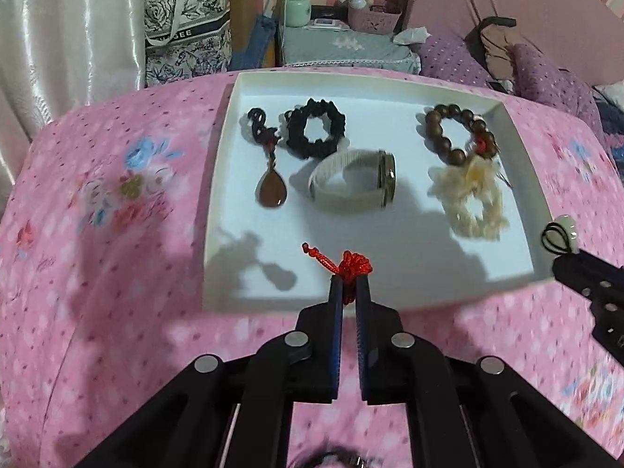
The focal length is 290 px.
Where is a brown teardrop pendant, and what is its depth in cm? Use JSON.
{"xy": [272, 190], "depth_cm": 23.9}
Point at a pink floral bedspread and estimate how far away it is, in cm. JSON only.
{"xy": [105, 203], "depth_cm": 19.7}
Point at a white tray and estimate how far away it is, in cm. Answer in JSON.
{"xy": [258, 268], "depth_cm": 22.0}
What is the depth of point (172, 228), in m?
0.22
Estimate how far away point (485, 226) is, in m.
0.27
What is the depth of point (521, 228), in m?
0.28
